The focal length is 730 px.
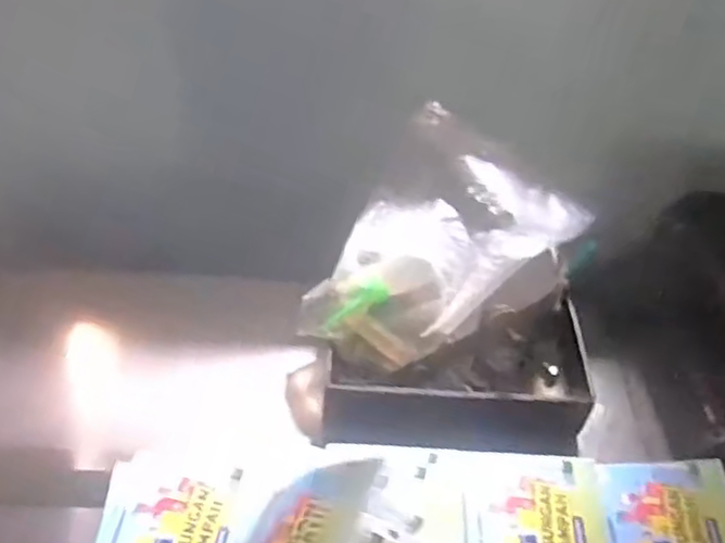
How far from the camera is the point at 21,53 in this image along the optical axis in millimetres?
741

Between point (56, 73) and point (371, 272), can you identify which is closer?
point (371, 272)

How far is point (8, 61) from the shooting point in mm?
748

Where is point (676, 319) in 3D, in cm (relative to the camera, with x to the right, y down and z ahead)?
(31.0, 4.8, 71.8)

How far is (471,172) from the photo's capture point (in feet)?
2.197

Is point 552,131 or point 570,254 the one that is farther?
point 552,131

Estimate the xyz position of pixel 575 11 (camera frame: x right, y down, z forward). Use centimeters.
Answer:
(21.3, -26.0, 72.7)

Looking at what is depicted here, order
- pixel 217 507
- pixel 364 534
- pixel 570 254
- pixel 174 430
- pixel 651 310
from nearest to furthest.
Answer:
pixel 364 534 < pixel 217 507 < pixel 174 430 < pixel 570 254 < pixel 651 310

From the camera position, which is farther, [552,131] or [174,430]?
[552,131]

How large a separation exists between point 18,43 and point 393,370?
504 millimetres

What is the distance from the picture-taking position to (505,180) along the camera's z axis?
0.664 metres

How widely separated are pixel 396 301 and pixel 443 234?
0.251ft

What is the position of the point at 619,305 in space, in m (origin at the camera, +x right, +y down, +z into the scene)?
(0.268, 0.036, 0.760)

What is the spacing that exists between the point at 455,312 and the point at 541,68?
0.300 meters

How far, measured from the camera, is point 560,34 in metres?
0.737

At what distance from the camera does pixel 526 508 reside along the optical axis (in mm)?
555

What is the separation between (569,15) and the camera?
2.390ft

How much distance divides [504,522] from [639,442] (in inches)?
7.18

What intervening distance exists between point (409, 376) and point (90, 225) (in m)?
0.413

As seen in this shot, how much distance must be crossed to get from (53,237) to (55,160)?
0.085 meters

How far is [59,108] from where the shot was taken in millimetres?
763

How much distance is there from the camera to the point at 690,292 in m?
0.715

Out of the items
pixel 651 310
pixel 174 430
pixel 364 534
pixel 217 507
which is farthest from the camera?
pixel 651 310
